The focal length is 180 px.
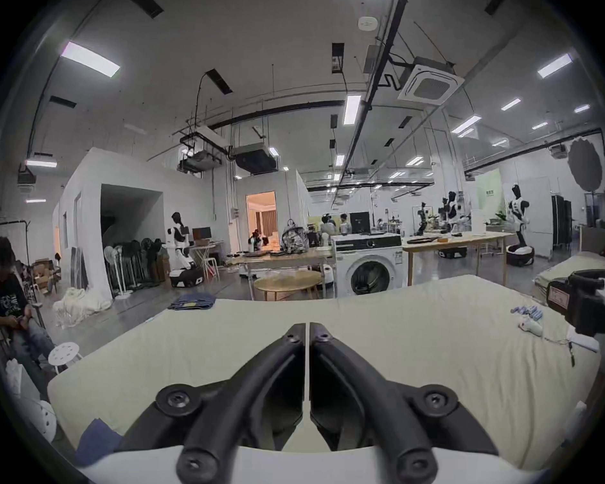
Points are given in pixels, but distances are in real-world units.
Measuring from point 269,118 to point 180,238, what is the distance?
5.500 m

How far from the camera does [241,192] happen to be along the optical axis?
648.6cm

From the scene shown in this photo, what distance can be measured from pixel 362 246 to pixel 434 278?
6.884 feet

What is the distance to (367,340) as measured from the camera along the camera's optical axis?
1.826ft

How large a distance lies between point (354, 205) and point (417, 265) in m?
4.989

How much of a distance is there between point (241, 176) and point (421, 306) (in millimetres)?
7219

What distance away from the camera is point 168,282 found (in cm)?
362.0

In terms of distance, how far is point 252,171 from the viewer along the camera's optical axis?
603.9 cm

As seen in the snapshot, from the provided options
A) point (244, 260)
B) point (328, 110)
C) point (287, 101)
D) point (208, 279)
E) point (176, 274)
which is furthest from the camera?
point (328, 110)

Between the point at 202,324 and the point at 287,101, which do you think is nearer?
the point at 202,324

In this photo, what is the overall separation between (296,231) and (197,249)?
3.707m

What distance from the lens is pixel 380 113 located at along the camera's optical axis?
223.16 inches

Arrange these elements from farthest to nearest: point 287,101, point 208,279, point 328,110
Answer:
point 328,110 → point 287,101 → point 208,279

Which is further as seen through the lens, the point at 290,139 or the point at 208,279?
the point at 290,139

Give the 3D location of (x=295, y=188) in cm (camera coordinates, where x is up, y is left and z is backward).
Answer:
(190.4, 24.1, -633.5)

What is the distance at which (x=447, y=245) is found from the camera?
1.337 meters

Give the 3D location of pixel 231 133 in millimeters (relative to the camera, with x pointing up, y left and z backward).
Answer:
(3720, 2444, -5301)

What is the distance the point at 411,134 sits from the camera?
5.390 m

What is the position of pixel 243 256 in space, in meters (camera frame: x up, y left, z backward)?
(-0.144, 0.602, -1.791)

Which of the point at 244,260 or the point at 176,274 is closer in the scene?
the point at 244,260

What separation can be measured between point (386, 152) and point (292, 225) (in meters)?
9.144

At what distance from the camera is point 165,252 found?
3922 millimetres

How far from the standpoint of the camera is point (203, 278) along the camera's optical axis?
3585 millimetres
